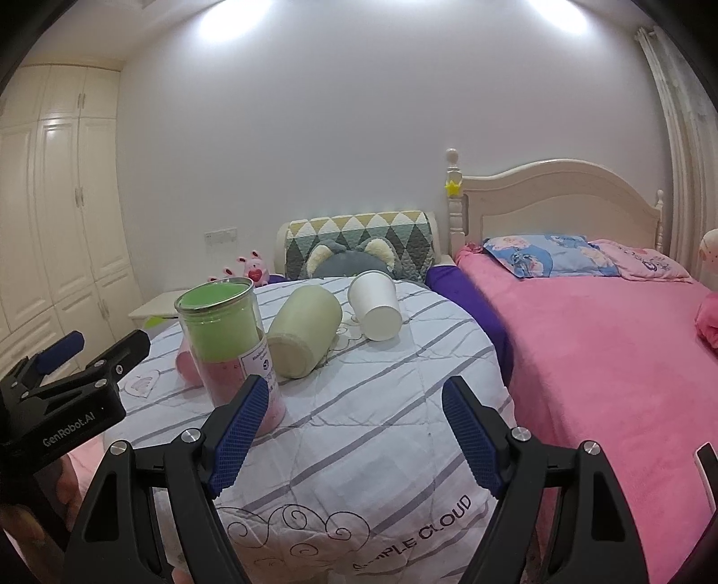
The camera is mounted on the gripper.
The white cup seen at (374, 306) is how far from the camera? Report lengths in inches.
I'd estimate 13.2 inches.
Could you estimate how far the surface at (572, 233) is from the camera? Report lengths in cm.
About 115.0 centimetres from the camera.
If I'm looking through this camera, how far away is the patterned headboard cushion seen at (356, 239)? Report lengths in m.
Around 1.177 metres.
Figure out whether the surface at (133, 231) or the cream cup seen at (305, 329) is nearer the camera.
Pretty sure it's the cream cup seen at (305, 329).
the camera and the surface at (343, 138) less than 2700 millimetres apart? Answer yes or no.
Yes.
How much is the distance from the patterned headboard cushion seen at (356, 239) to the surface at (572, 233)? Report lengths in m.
I get 1.212 metres.
